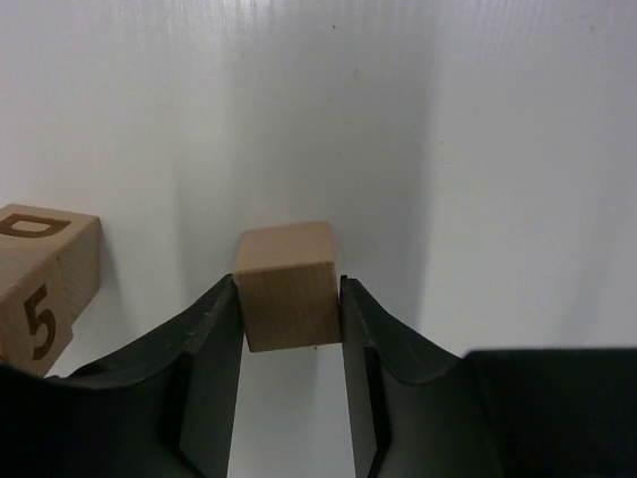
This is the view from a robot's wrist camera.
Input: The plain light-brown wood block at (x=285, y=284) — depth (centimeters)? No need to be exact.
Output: Around 13 centimeters.
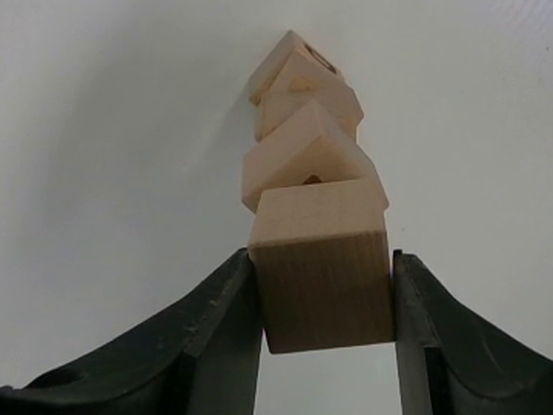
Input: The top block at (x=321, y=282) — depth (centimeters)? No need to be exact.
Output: Around 14 centimeters.
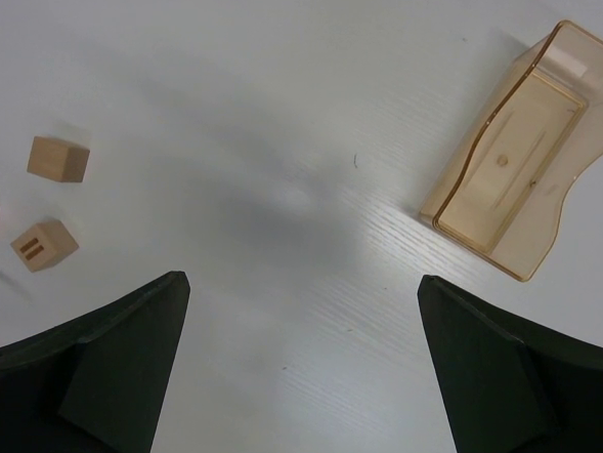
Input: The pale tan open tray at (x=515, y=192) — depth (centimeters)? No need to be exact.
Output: Around 33 centimeters.
